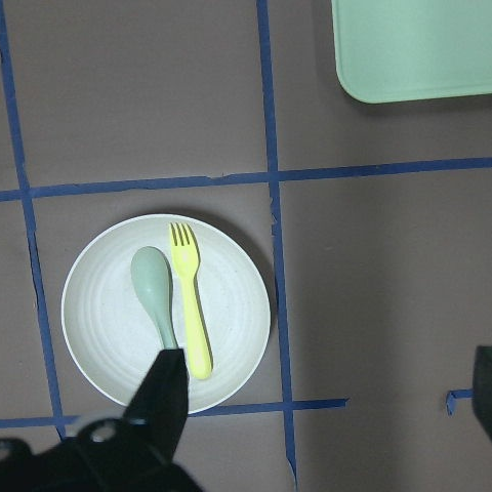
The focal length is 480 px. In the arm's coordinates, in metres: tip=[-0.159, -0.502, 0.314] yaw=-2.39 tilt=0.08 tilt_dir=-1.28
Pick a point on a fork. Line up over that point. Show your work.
Fork: at (181, 238)
Where the gripper would land: (302, 239)
Gap right in the picture ≈ -0.118 m
Gap up in the picture ≈ 0.005 m
Picture right, in the arm's axes = (cos(yaw), sin(yaw)) = (cos(-2.39), sin(-2.39)) = (-0.731, -0.683)
Picture up, in the arm's axes = (-sin(yaw), cos(yaw)) = (0.683, -0.731)
Move = gap right × picture right + gap up × picture up = -0.118 × (-0.731, -0.683) + 0.005 × (0.683, -0.731) = (0.090, 0.077) m
New position = tip + move = (-0.159, -0.502) + (0.090, 0.077) = (-0.069, -0.425) m
Distance to move = √(0.090² + 0.077²) = 0.118 m
Lined up before moving (within 0.02 m)? 0.118 ≥ 0.02, so no
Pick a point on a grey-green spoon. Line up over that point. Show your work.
Grey-green spoon: at (150, 271)
Where the gripper would land: (302, 239)
Gap right in the picture ≈ -0.152 m
Gap up in the picture ≈ -0.028 m
Picture right, in the arm's axes = (cos(yaw), sin(yaw)) = (cos(-2.39), sin(-2.39)) = (-0.731, -0.683)
Picture up, in the arm's axes = (-sin(yaw), cos(yaw)) = (0.683, -0.731)
Move = gap right × picture right + gap up × picture up = -0.152 × (-0.731, -0.683) + (-0.028) × (0.683, -0.731) = (0.092, 0.124) m
New position = tip + move = (-0.159, -0.502) + (0.092, 0.124) = (-0.067, -0.378) m
Distance to move = √(0.092² + 0.124²) = 0.154 m
Lined up before moving (within 0.02 m)? 0.154 ≥ 0.02, so no
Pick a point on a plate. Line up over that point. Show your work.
Plate: at (112, 335)
Where the gripper would land: (302, 239)
Gap right in the picture ≈ -0.196 m
Gap up in the picture ≈ -0.095 m
Picture right, in the arm's axes = (cos(yaw), sin(yaw)) = (cos(-2.39), sin(-2.39)) = (-0.731, -0.683)
Picture up, in the arm's axes = (-sin(yaw), cos(yaw)) = (0.683, -0.731)
Move = gap right × picture right + gap up × picture up = -0.196 × (-0.731, -0.683) + (-0.095) × (0.683, -0.731) = (0.078, 0.203) m
New position = tip + move = (-0.159, -0.502) + (0.078, 0.203) = (-0.081, -0.299) m
Distance to move = √(0.078² + 0.203²) = 0.217 m
Lined up before moving (within 0.02 m)? 0.217 ≥ 0.02, so no
